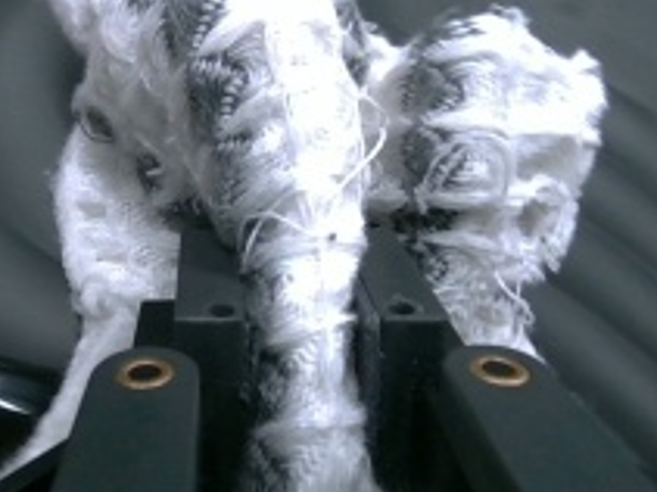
Prompt: How much distance separates the camera from the spot at pixel (244,228) (cm)?
Response: The depth is 8.4 centimeters.

Prompt: How much distance separates the camera from the spot at pixel (431,104) (cm)?
Response: The depth is 9.7 centimeters.

Prompt: How much distance separates the camera from the spot at pixel (515,54) (cm)?
Response: The depth is 9.8 centimeters.

Prompt: How much distance separates the camera from the spot at pixel (334,331) (cm)?
Response: The depth is 8.2 centimeters.

Prompt: How much distance separates the camera from the spot at pixel (459,253) (cm)?
Response: The depth is 10.0 centimeters.

Prompt: How much distance separates the camera from the spot at pixel (449,157) (cm)?
Response: The depth is 9.6 centimeters.

Prompt: Estimate how far the spot at pixel (449,157) lies from the spot at pixel (431,104) in the physical scene. I need it in cm.
Response: Somewhere around 0.8 centimeters.

Prompt: Let me know the depth of the spot at pixel (312,487). I need it in cm.
Response: The camera is 7.8 centimeters from the spot at pixel (312,487).

